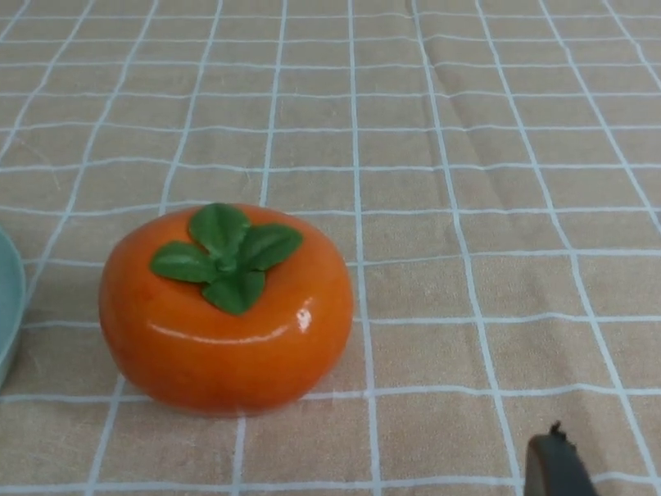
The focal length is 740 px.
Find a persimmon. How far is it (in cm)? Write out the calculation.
Position in the image: (224, 284)
Opposite edges: (99, 309), (352, 309)
Size in the image = 352 - 99 = 253 px
Actual size ≈ 8.6 cm
Depth = focal length * actual size / size in the image = 740 * 8.6 / 253 = 25.2 cm
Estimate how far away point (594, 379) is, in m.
0.285
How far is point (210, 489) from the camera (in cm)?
25.0
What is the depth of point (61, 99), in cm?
44.9
